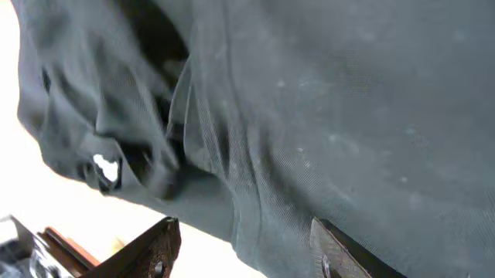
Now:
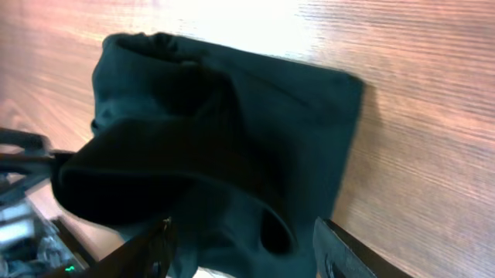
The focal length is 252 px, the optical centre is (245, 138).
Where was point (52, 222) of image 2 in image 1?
[39, 235]
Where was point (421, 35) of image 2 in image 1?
out of view
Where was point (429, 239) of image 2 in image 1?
out of view
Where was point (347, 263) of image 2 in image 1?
on the gripper
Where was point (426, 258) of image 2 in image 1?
out of view
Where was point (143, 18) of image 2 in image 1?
out of view
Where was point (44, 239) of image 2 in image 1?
[33, 255]
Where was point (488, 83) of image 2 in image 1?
out of view
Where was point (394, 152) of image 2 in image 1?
out of view
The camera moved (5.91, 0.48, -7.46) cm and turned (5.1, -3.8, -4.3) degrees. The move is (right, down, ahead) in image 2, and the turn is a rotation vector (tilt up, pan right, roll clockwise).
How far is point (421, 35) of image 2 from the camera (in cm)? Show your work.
In image 1: out of view, so can't triangulate
Depth ≈ 13.7 cm
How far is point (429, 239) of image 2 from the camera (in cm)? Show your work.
In image 1: out of view, so can't triangulate
Depth ≈ 14.8 cm
